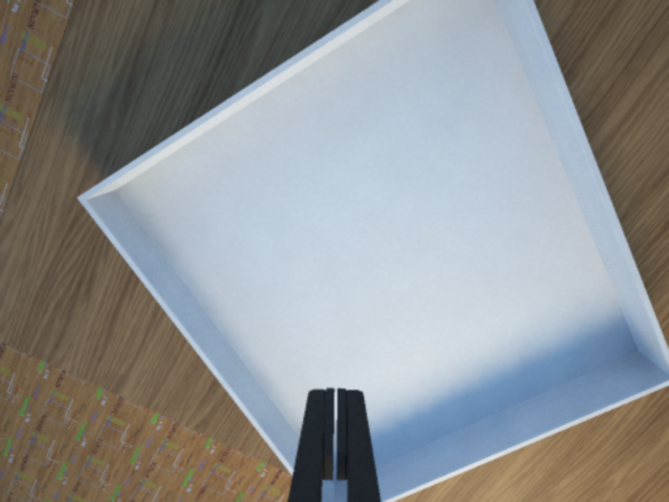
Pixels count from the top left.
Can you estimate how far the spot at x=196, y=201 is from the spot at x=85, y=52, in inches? Somewhere around 4.6 in.
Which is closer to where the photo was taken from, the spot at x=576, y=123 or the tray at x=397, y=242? The spot at x=576, y=123, by the look of it.
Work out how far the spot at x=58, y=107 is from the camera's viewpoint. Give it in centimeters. It's roughly 28.7 cm from the lens.
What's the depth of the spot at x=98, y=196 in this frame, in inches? 11.0 in.
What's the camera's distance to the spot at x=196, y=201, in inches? Close to 11.9 in.
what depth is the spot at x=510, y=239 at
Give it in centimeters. Somewhere near 30.8 cm.
